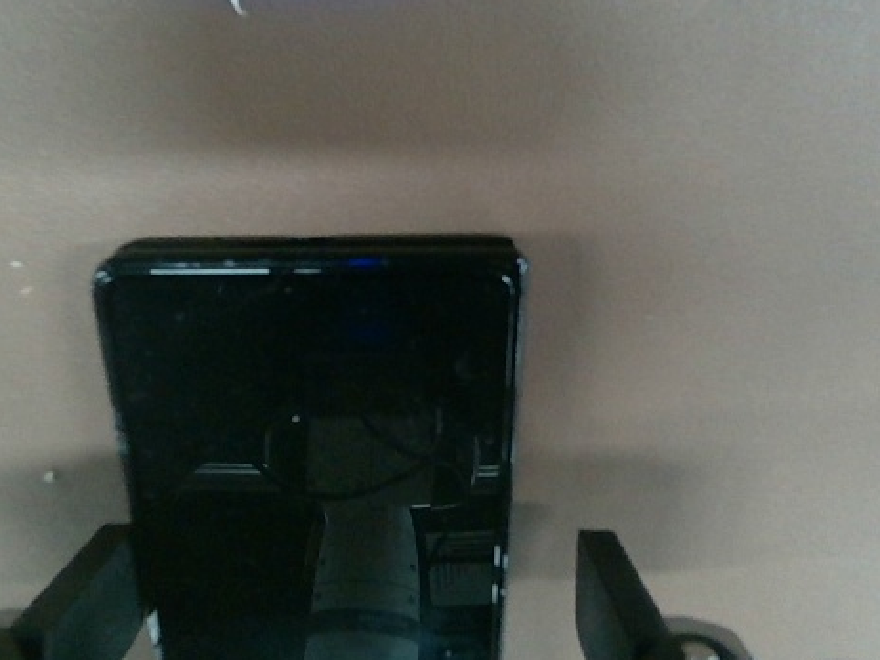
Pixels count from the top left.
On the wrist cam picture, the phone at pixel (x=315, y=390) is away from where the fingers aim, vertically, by 45 millimetres up.
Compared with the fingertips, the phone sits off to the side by 6 millimetres to the left.
